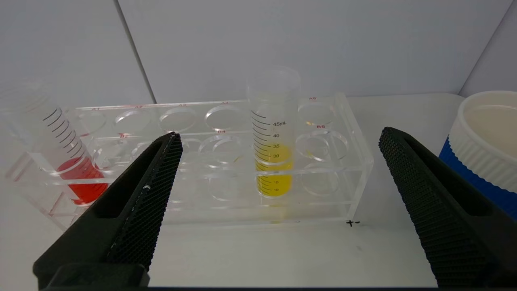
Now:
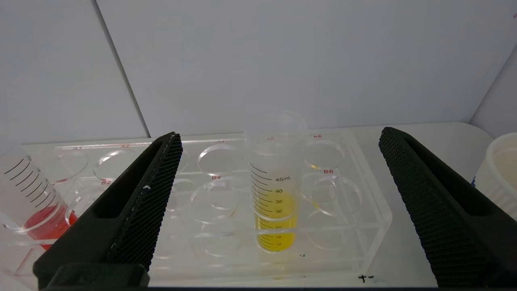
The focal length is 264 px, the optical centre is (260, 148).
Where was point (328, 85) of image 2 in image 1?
[325, 52]
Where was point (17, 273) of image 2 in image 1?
[51, 213]
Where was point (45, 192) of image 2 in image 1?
[72, 143]
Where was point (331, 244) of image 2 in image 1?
[323, 192]
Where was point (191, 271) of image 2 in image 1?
[200, 215]
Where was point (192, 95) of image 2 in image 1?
[196, 62]
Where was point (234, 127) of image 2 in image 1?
[235, 92]
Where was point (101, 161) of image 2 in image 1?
[117, 120]
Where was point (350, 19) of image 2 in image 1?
out of view
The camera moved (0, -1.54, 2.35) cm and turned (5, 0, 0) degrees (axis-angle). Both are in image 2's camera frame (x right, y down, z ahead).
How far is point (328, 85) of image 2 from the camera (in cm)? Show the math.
Match in image 1: (325, 52)
Lens distortion: small
With the camera's turn undone = (325, 52) rotated by (-5, 0, 0) degrees = (323, 77)
Disparity in y = 77 - 85 = -8 px, too small to triangulate
Depth by eye ≈ 28.6 cm
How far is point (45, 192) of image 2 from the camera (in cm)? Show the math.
Match in image 1: (72, 143)
Lens distortion: small
With the camera's turn undone = (72, 143) rotated by (-5, 0, 0) degrees = (72, 166)
Disparity in x = 72 - 45 = 27 px
Pixels from centre = 72 - 260 = -188 px
Depth = (focal length · move right - pixels from centre · move ahead) / disparity = (264 · 0 - (-188) · 2.35) / 27 = (0 - (-441.8)) / 27 = 441.8 / 27 = 16.4 cm
